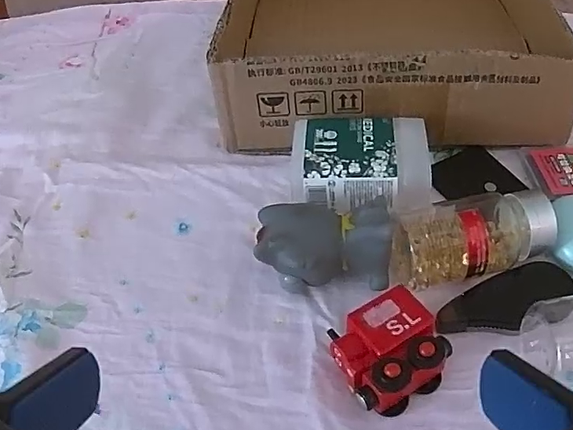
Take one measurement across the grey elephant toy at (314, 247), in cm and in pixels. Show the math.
True size ~ 7.1 cm
Endpoints: (253, 249), (391, 245)
Apparent size = sqrt((391 - 253)**2 + (249 - 245)**2) = 138 px
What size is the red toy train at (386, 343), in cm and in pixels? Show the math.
True size ~ 5.1 cm
Endpoints: (363, 305), (417, 393)
Apparent size = sqrt((417 - 363)**2 + (393 - 305)**2) = 103 px
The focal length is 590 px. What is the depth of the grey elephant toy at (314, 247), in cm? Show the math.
Distance = focal length * true size / apparent size = 590 * 7.1 / 138 = 30.4 cm
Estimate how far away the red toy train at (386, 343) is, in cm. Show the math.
Distance = focal length * true size / apparent size = 590 * 5.1 / 103 = 29.2 cm
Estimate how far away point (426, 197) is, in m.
0.331
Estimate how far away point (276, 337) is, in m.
0.305
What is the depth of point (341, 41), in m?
0.478
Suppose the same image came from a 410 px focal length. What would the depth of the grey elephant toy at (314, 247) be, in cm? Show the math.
Distance = focal length * true size / apparent size = 410 * 7.1 / 138 = 21.1 cm
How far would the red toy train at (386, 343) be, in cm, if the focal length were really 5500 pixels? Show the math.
Distance = focal length * true size / apparent size = 5500 * 5.1 / 103 = 272.3 cm
